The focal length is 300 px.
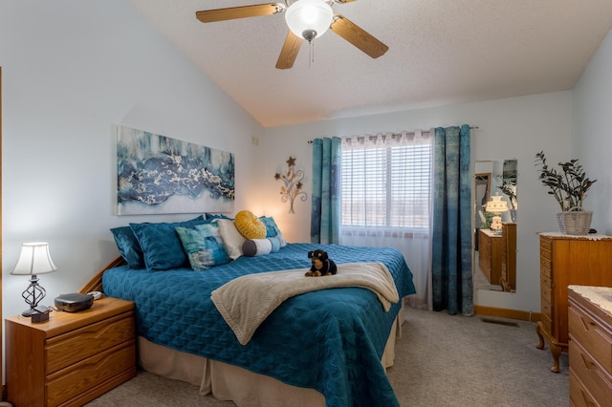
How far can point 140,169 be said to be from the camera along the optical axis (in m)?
2.82

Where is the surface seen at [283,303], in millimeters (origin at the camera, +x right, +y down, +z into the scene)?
(-123, 548, 1644)

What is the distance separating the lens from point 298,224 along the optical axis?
452 cm

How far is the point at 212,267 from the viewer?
2.49 m

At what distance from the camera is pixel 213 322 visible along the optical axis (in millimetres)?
1808

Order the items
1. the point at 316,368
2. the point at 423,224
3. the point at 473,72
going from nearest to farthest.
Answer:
the point at 316,368 < the point at 473,72 < the point at 423,224

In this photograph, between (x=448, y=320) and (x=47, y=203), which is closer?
(x=47, y=203)

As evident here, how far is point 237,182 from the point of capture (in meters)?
4.21

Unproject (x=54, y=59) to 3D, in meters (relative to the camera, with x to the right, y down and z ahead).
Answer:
(-1.87, -1.07, 2.22)

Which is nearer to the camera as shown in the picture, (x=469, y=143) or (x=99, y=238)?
(x=99, y=238)

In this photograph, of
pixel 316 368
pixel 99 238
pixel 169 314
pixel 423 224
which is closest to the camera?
pixel 316 368

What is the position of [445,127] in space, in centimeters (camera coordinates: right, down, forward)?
(171, -93, 368)

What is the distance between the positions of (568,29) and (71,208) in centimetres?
418

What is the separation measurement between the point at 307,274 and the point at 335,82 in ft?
7.96

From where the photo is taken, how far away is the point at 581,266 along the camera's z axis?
2178 mm

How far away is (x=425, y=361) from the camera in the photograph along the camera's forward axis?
2.39 m

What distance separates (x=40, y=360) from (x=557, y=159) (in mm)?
4721

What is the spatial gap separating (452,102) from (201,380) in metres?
3.81

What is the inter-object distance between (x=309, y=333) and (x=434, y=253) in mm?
2608

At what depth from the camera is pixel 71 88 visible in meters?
2.33

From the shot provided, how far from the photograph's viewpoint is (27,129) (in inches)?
81.7

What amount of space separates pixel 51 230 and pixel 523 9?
390 cm

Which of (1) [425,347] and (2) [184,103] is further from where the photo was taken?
(2) [184,103]
